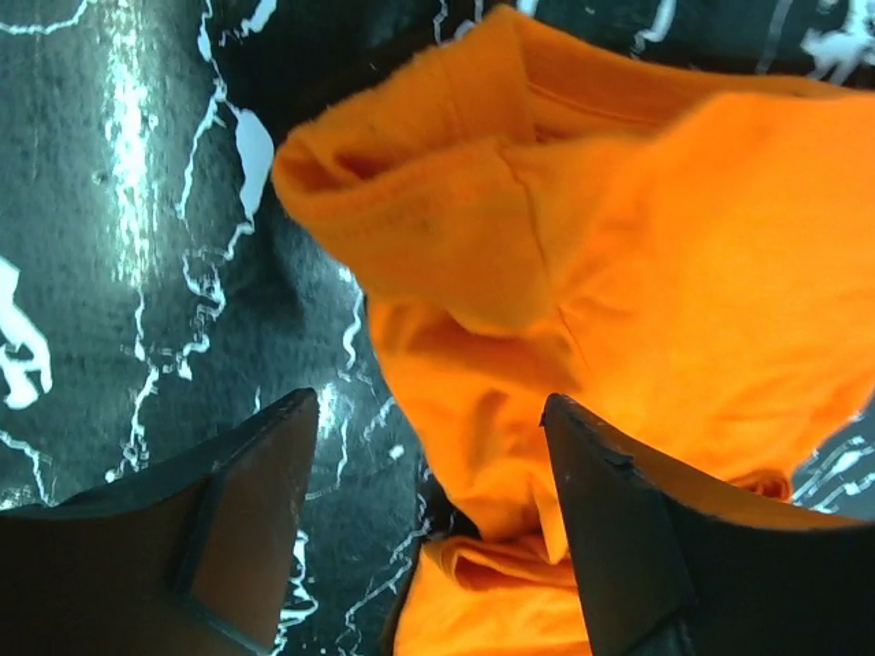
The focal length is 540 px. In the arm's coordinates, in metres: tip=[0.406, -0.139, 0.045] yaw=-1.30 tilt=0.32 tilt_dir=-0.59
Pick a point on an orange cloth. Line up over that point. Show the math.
Orange cloth: pixel (624, 235)
Going straight down, the gripper lands at: (420, 364)
Error right in the image: about 0.053 m
Error up in the image: about 0.042 m
Image right, in the arm's axes = (cos(yaw), sin(yaw)) = (cos(-1.30), sin(-1.30)) = (0.267, -0.964)
Image up, in the arm's axes = (-sin(yaw), cos(yaw)) = (0.964, 0.267)
Move = error right * image right + error up * image up = 0.053 * (0.267, -0.964) + 0.042 * (0.964, 0.267) = (0.055, -0.040) m
New position = tip + move = (0.406, -0.139) + (0.055, -0.040) = (0.461, -0.179) m
Distance to move = sqrt(0.055^2 + (-0.040)^2) = 0.068 m
Already lined up (within 0.02 m)? 0.068 >= 0.02, so no
